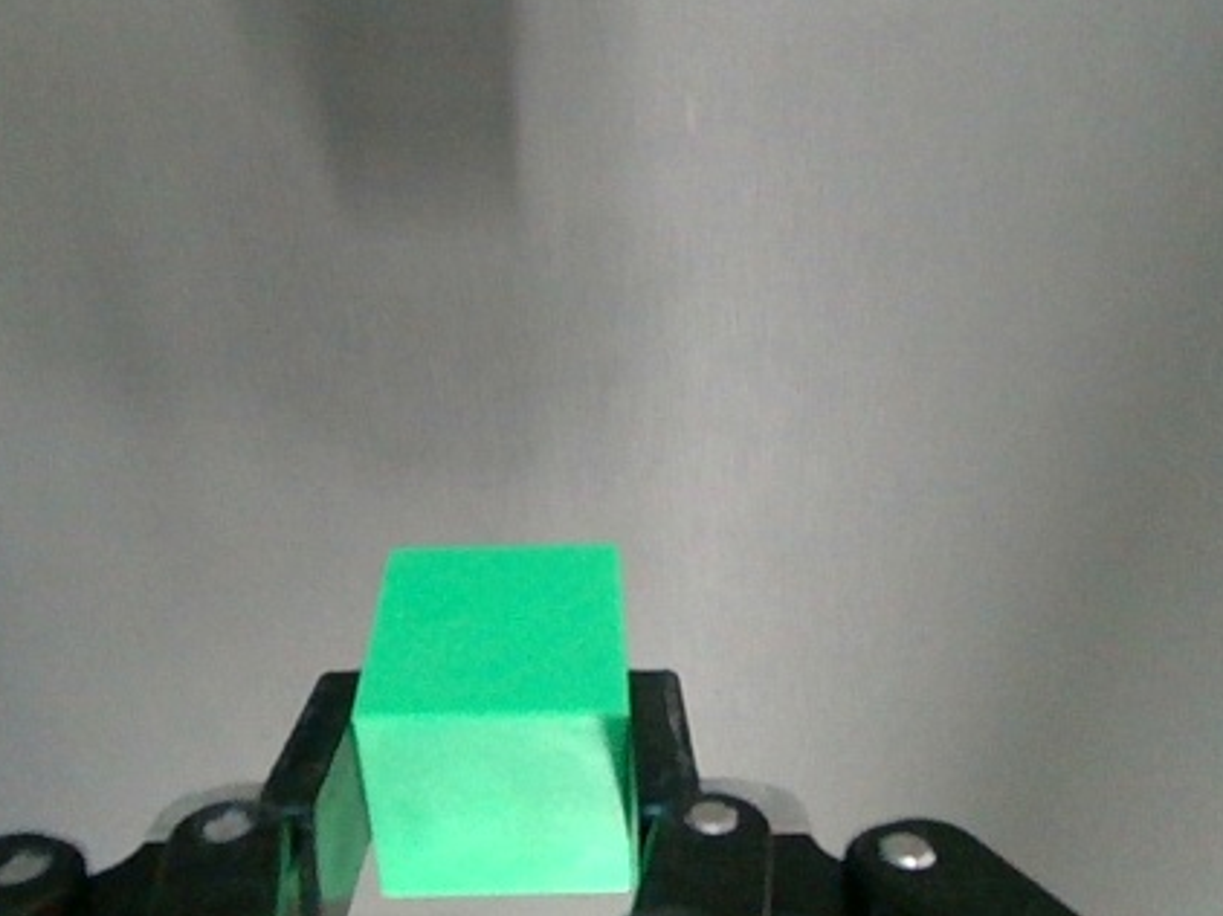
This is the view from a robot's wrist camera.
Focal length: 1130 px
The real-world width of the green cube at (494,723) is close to 34 millimeters.
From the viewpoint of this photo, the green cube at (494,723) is 139 millimeters away.
